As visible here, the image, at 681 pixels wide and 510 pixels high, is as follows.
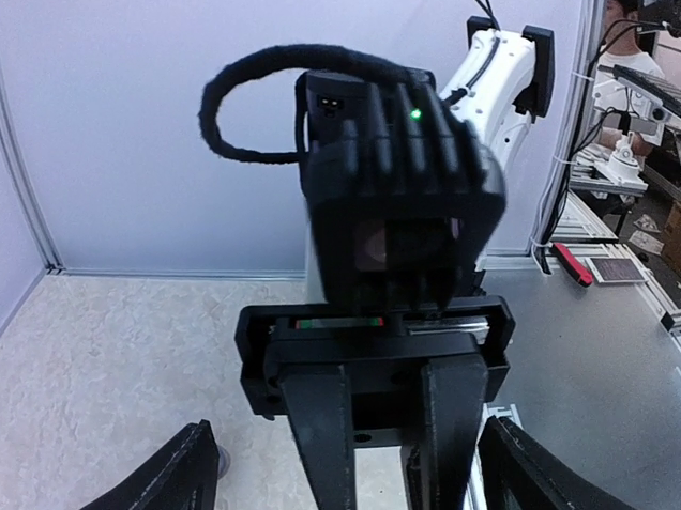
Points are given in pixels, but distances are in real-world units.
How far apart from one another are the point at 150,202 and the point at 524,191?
26.40 inches

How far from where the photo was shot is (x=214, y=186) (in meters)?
0.606

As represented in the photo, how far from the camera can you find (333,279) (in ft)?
0.324

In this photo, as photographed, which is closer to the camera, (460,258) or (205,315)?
(460,258)

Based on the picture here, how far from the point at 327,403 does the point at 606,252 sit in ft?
2.769

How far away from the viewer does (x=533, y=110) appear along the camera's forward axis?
35.2cm

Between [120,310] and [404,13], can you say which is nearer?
[404,13]

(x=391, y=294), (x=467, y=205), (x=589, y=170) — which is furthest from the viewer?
(x=589, y=170)

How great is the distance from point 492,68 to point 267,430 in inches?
17.31

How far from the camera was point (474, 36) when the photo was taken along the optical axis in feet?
1.019

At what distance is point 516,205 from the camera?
24.99 inches

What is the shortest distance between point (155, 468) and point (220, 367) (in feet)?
1.451

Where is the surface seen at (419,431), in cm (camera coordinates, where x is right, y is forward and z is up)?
(2.4, 10.6, -5.4)

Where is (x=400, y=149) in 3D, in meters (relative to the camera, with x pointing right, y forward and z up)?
(0.013, 0.078, 0.023)

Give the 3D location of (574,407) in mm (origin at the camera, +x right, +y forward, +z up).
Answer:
(313, 411, -205)

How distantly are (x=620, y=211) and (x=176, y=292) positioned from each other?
1.562m

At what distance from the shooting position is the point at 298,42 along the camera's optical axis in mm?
475

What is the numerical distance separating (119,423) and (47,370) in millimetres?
179

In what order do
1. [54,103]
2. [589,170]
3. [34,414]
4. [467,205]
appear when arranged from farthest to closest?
[589,170]
[54,103]
[34,414]
[467,205]

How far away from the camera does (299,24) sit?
45.9 cm

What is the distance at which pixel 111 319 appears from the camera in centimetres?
53.6

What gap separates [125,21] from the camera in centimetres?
43.1

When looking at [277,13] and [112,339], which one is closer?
[277,13]
